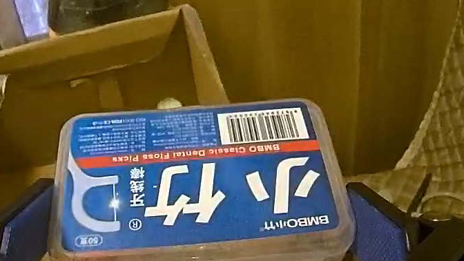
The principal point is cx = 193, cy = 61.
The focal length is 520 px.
Input: From the gripper camera's point of view, where exactly is the blue label? Please answer with x, y, z in centimeters using the axes x right, y down, z forward.
Output: (0.8, 2.7, 12.9)
